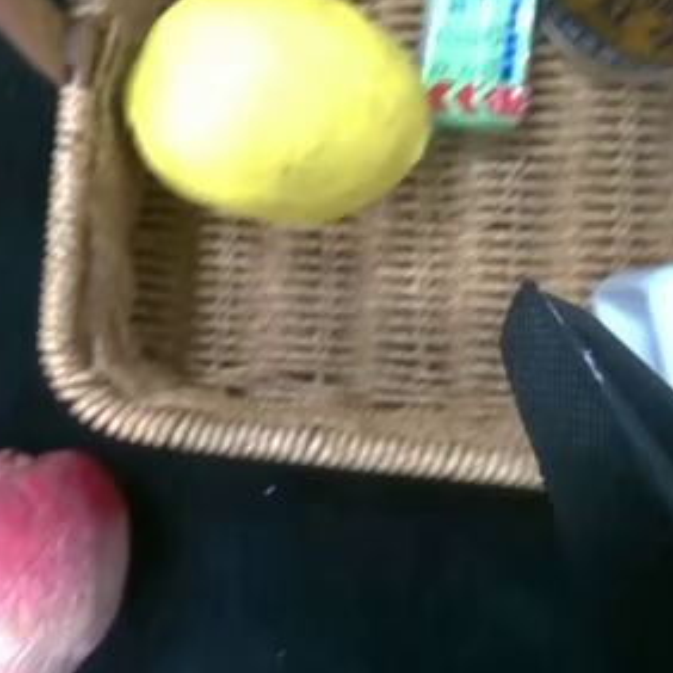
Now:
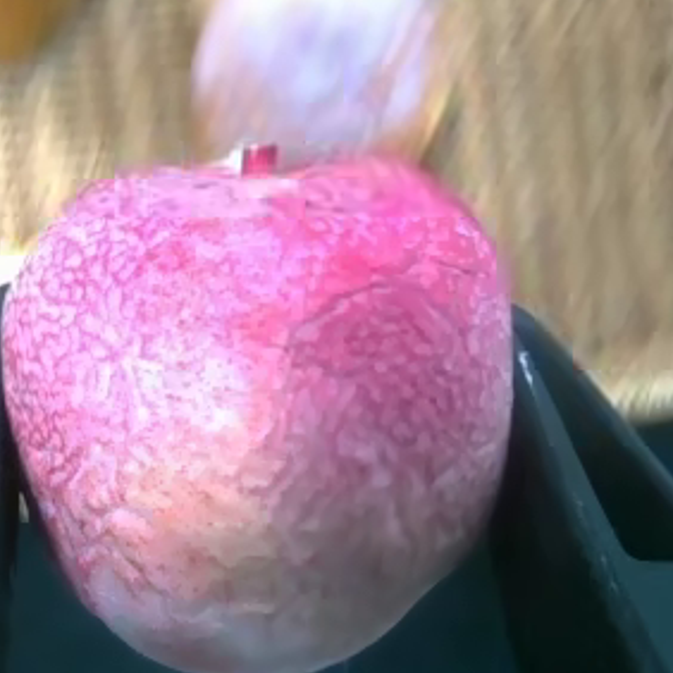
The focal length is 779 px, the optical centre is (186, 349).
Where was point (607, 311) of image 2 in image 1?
out of view
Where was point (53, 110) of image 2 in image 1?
out of view
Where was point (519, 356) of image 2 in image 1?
on the gripper
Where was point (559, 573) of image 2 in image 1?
on the gripper
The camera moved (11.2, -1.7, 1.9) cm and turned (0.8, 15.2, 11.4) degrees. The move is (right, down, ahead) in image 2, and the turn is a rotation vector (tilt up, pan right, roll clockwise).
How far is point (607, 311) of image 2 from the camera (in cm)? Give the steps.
Same point in image 1: out of view, so can't triangulate
Depth ~ 26.4 cm
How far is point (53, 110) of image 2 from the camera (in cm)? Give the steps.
Same point in image 1: out of view, so can't triangulate
Depth ~ 24.1 cm
